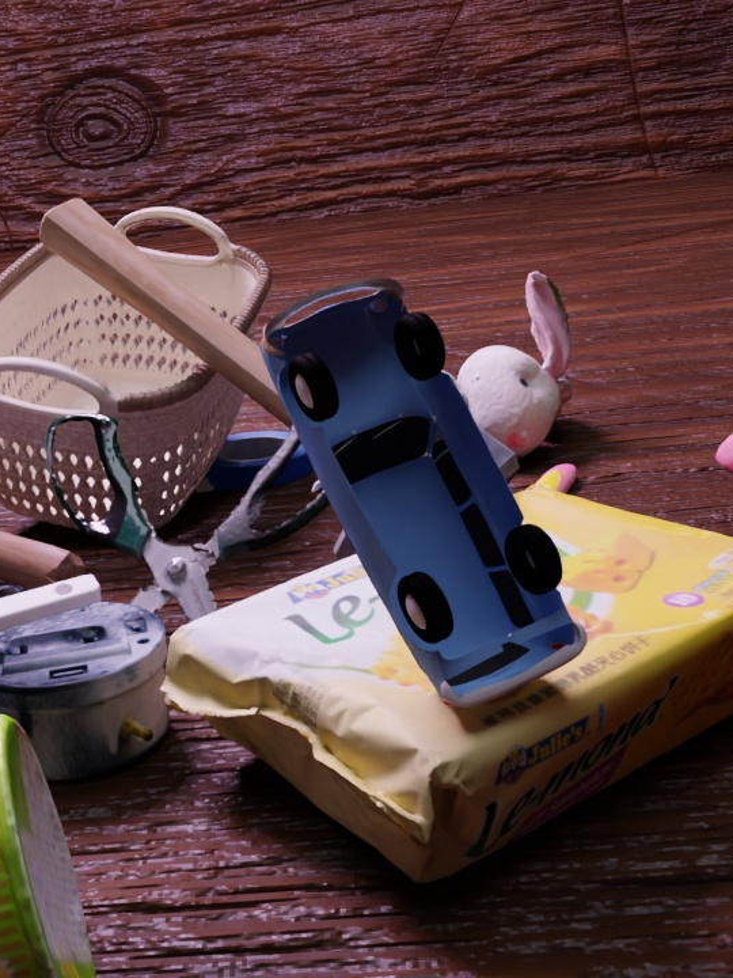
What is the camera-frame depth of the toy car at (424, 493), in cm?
43.5
